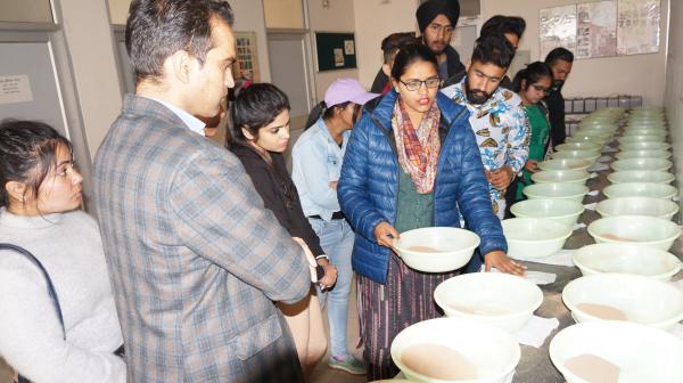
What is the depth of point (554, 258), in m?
1.361
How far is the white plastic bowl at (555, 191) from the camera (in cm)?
182.9
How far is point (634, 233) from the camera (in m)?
1.380
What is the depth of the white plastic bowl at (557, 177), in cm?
202.7
